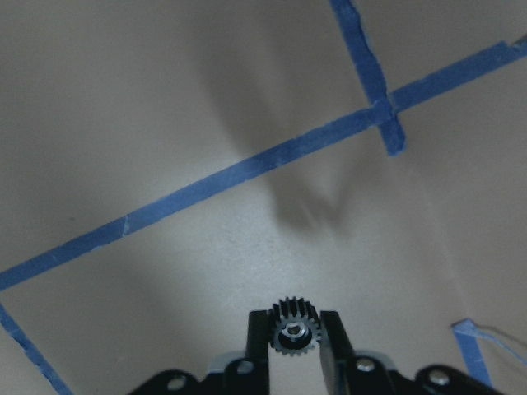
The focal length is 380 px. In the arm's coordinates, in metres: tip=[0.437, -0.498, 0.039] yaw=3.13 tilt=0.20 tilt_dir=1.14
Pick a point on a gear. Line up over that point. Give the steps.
Gear: at (295, 324)
Going straight down, the gripper lands at: (293, 335)
Gap right in the picture ~ 0.000 m
Gap up in the picture ~ 0.006 m
Picture right, in the arm's axes = (cos(yaw), sin(yaw)) = (cos(3.13), sin(3.13)) = (-1.000, 0.012)
Picture up, in the arm's axes = (-sin(yaw), cos(yaw)) = (-0.012, -1.000)
Move = gap right * picture right + gap up * picture up = 0.000 * (-1.000, 0.012) + 0.006 * (-0.012, -1.000) = (0.000, -0.006) m
Goal = tip + move = (0.437, -0.498) + (0.000, -0.006) = (0.437, -0.504) m
Distance to move = sqrt(0.000**2 + (-0.006)**2) = 0.006 m
Already lined up (within 0.02 m)? 0.006 < 0.02, so yes
